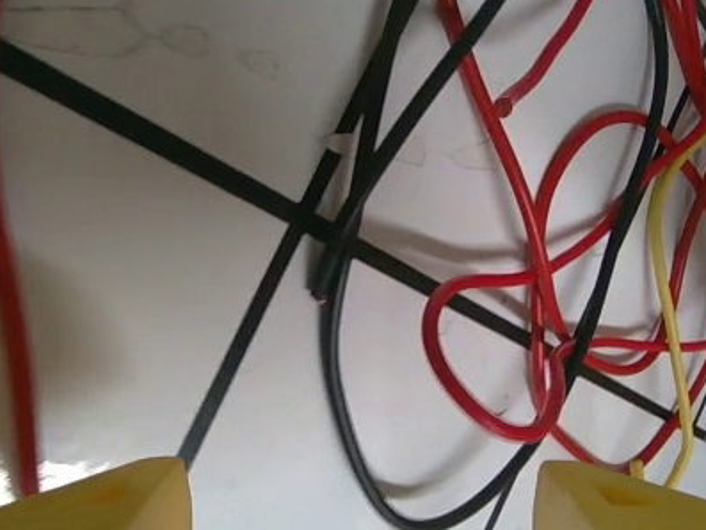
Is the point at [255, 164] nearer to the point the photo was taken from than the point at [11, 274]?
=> no
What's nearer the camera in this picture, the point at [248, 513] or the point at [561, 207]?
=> the point at [248, 513]
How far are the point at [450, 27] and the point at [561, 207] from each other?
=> 5.9 centimeters
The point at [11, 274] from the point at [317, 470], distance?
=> 7.4 centimeters
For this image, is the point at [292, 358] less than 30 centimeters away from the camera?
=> yes
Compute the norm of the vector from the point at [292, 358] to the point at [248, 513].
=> 3.1 centimeters
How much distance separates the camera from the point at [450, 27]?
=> 13.1 centimeters
